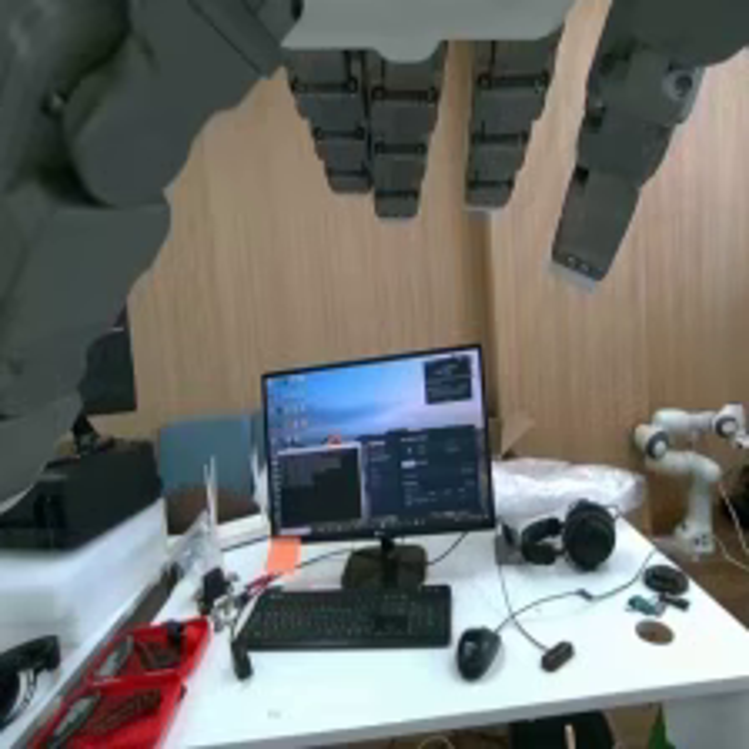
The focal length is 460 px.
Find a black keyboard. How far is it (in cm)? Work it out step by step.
Location: (422, 616)
Opposite edges: (248, 620), (449, 616)
Span in pixels = √((449 − 248)² + (620 − 616)²) = 201 px
True span ≈ 43.1 cm
Distance from the camera = focal length × true span / span in pixels = 460 × 43.1 / 201 = 98.6 cm
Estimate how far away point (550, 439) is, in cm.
258.6
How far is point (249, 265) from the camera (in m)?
2.799
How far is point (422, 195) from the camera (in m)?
2.727
